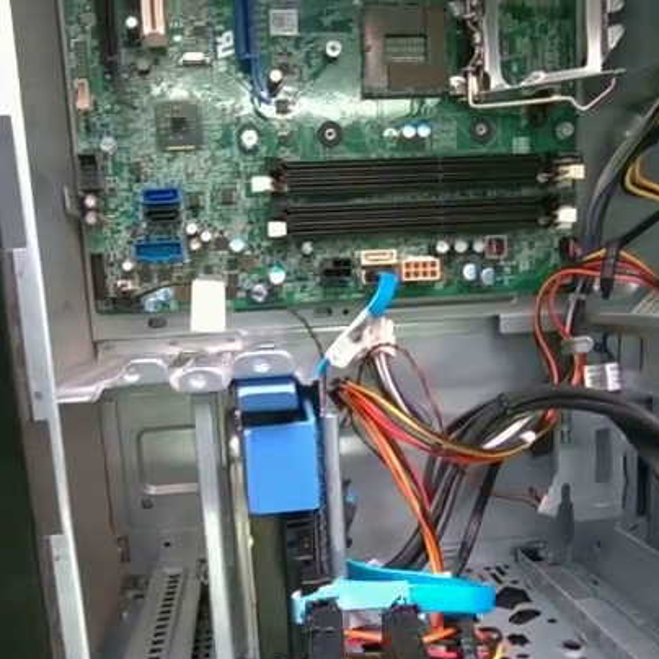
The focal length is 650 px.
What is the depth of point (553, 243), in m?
0.337
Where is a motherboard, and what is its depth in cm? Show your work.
Pixel: (292, 150)
Opposite edges: (77, 157), (574, 141)
Apparent span = √((574 - 77)² + (157 - 141)²) = 497 px
Physical span ≈ 24.8 cm
Depth = focal length × physical span / apparent span = 650 × 24.8 / 497 = 32.4 cm
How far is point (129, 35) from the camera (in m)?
0.298
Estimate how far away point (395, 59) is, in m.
0.315
